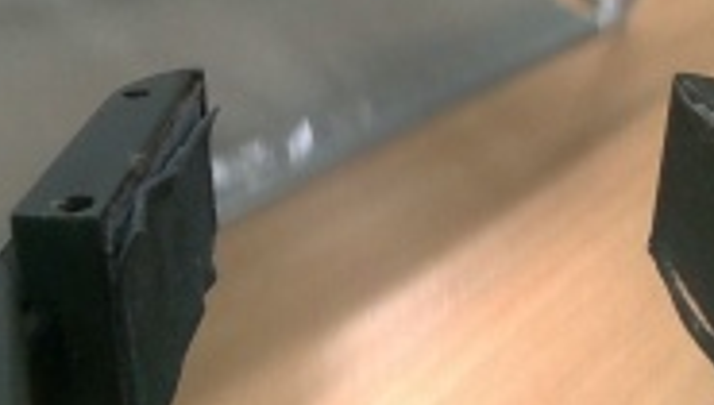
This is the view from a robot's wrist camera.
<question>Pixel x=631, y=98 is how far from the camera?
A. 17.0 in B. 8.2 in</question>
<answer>A. 17.0 in</answer>
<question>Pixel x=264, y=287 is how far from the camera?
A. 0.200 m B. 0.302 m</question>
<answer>B. 0.302 m</answer>
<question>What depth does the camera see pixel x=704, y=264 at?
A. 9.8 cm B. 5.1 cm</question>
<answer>A. 9.8 cm</answer>
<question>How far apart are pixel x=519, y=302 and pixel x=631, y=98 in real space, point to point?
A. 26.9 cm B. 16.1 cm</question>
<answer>B. 16.1 cm</answer>
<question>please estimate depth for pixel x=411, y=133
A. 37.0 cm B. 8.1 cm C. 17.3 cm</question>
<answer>A. 37.0 cm</answer>
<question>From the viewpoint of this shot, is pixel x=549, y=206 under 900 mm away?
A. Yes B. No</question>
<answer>A. Yes</answer>
